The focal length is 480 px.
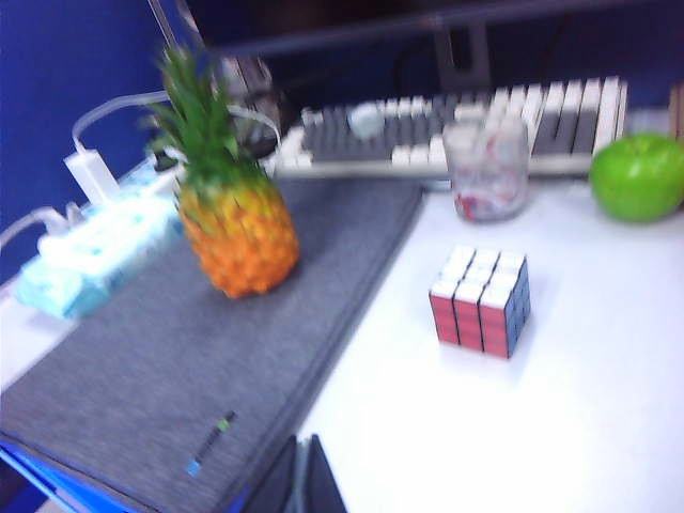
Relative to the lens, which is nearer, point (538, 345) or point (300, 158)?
point (538, 345)

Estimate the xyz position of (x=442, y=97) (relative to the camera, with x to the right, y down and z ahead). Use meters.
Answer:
(0.126, -0.208, 0.646)

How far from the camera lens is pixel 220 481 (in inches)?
12.37

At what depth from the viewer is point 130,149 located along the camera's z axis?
82.2 centimetres

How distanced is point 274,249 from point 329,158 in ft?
0.770

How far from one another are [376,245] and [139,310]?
250mm

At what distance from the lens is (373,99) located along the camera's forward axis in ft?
2.473

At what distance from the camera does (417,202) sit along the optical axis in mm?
543

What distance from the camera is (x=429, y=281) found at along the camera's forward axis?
1.493 ft

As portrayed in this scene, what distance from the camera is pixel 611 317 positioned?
0.370 metres

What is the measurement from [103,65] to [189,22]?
0.219 m

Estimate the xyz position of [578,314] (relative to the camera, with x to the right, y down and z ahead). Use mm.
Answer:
(179, 47, 380)

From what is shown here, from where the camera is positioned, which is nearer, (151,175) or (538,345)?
(538,345)

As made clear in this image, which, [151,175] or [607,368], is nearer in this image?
[607,368]

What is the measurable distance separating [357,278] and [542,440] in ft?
0.676

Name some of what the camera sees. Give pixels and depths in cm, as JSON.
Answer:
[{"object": "cube", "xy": [482, 304], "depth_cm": 33.9}]

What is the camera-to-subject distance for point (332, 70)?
711 mm

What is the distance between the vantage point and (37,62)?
2.236ft
